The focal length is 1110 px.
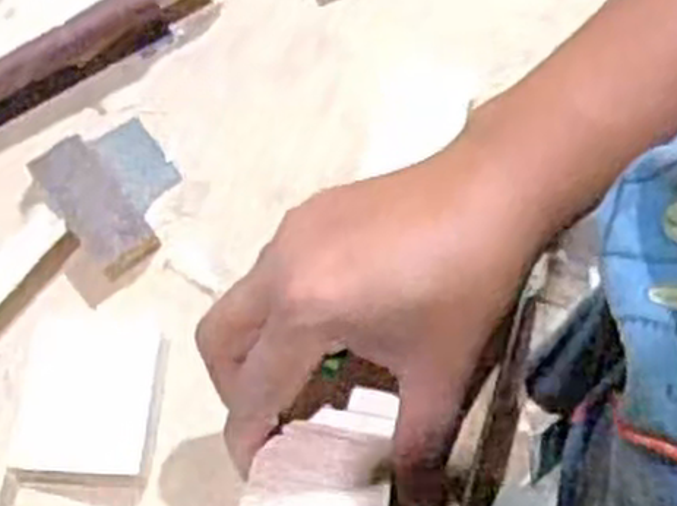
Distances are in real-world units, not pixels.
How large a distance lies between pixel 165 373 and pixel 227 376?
60 mm

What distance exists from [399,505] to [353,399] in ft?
0.139

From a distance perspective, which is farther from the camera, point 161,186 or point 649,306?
point 161,186

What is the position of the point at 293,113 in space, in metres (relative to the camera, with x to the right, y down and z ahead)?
(-0.021, -0.064, 0.504)

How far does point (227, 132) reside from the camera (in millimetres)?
498

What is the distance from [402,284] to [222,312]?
69mm

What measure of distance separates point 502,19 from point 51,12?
0.676 ft

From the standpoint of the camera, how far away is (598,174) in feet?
1.194

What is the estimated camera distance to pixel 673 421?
0.871 ft

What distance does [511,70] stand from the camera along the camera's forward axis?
19.87 inches

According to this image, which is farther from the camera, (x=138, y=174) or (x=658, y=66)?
(x=138, y=174)

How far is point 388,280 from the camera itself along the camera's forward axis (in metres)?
0.368

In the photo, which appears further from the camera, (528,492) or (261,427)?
(528,492)

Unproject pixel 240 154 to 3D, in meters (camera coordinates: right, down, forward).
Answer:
(-0.044, -0.044, 0.494)

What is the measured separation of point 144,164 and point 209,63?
2.43 inches

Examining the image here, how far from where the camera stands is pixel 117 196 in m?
0.473

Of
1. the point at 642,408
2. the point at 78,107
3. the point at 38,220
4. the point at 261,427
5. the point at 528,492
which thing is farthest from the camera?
the point at 528,492

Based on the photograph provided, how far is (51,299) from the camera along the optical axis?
1.540 feet

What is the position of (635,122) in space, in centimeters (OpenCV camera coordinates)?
(9.6, -4.2, 35.7)

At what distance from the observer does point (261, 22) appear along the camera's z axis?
1.736 feet

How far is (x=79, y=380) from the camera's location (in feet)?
1.488

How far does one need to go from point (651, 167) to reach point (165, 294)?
22.2 cm

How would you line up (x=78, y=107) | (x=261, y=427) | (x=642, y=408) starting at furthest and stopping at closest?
1. (x=78, y=107)
2. (x=261, y=427)
3. (x=642, y=408)
